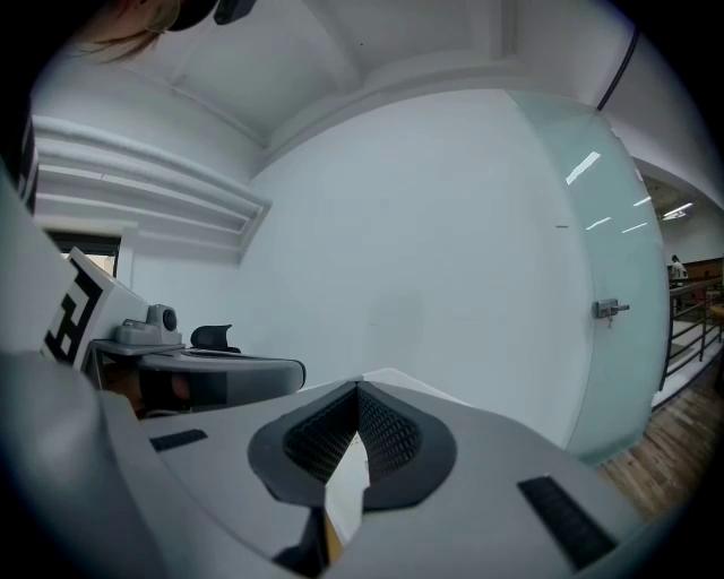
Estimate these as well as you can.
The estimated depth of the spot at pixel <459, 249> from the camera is 71.8cm.
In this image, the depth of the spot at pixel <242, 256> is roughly 136.0cm.
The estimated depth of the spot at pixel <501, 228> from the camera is 63.3cm.
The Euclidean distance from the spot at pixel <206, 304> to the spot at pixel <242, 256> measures 52.9cm.
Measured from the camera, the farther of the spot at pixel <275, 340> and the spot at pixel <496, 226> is the spot at pixel <275, 340>.
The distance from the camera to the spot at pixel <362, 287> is 91.5cm.
